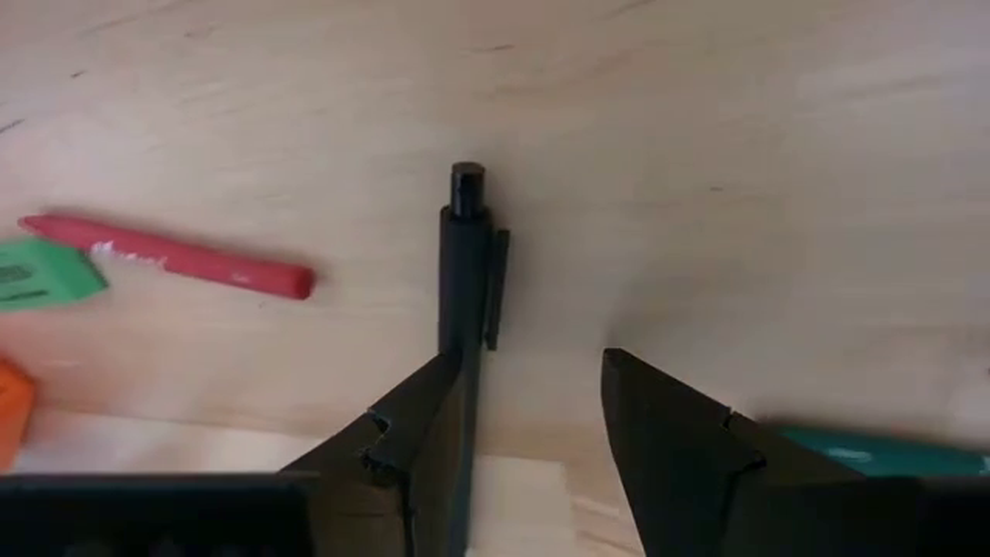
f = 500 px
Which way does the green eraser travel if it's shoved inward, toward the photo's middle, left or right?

right

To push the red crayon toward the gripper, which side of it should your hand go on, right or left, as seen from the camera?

left

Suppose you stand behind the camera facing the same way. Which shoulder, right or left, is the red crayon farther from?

right

